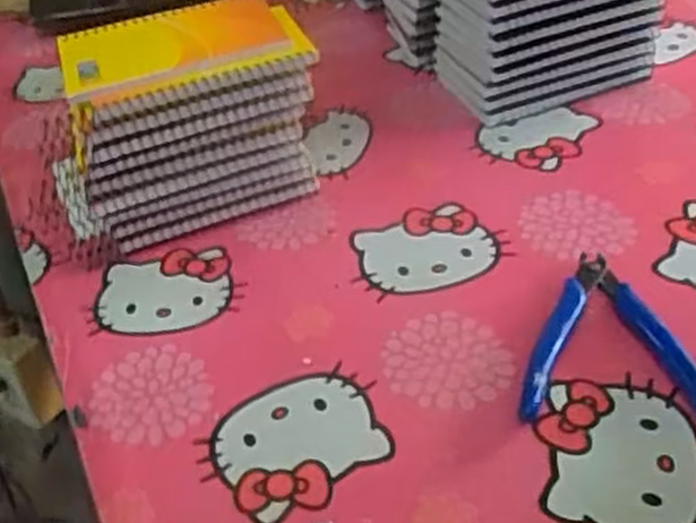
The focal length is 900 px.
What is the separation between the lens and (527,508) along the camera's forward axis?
385 millimetres

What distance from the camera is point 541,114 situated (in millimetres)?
617

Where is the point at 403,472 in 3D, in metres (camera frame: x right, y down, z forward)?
(0.025, 0.094, 0.404)

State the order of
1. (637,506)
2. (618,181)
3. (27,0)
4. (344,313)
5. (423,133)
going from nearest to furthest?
(637,506) < (344,313) < (618,181) < (423,133) < (27,0)

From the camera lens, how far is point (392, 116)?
0.646 m

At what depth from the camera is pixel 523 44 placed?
0.594m

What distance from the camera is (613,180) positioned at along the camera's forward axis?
553 mm

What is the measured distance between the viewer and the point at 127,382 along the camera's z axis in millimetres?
468

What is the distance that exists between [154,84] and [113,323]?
136mm

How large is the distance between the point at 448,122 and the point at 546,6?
102 mm

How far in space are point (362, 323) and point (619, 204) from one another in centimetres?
17.5

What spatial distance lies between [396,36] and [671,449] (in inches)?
17.23

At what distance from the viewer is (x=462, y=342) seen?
0.465 metres

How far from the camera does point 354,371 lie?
1.493ft

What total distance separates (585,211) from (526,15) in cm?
14.0

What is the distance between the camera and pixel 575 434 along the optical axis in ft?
1.350

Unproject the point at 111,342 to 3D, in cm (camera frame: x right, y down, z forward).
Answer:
(-13.0, 4.4, 49.1)

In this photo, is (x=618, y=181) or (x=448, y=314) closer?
(x=448, y=314)

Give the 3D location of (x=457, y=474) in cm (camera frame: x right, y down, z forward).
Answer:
(4.8, 9.3, 39.9)

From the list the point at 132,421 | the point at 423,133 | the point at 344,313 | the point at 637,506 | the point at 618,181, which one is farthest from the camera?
the point at 423,133

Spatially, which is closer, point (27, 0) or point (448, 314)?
point (448, 314)

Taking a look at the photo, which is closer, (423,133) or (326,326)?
(326,326)
